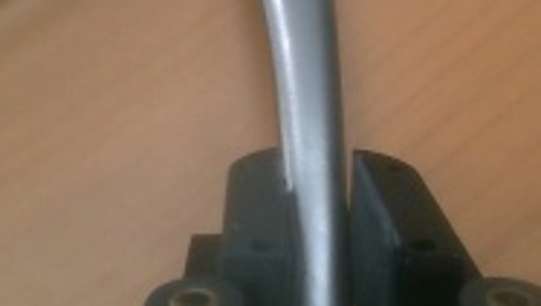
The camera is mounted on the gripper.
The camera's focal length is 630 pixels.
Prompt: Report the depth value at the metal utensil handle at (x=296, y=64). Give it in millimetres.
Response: 103 millimeters.

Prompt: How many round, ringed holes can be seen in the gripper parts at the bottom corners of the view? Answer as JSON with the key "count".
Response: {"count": 2}

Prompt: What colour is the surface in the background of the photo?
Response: Light brown

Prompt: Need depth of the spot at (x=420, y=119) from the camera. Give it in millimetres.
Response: 144 millimeters.

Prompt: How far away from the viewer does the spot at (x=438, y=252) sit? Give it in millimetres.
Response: 74 millimeters.

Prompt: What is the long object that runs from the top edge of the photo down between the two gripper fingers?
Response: A smooth metal handle or rod

